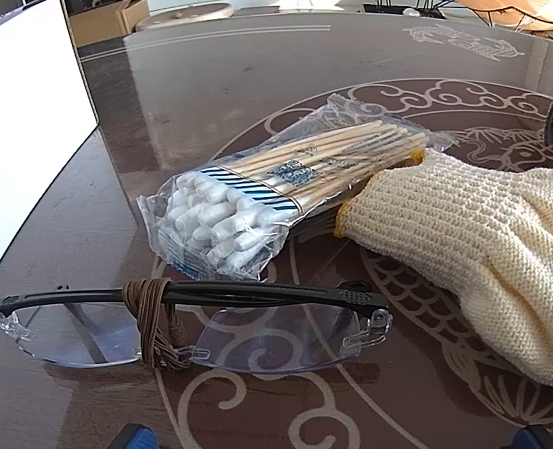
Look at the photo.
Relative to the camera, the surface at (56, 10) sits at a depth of 20 cm.
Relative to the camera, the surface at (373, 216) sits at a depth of 13 cm.
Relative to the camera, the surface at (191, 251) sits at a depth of 13 cm.
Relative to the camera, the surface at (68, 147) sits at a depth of 23 cm.
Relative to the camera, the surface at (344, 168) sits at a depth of 15 cm.
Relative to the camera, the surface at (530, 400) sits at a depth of 10 cm.
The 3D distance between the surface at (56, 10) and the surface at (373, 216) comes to 21 cm.
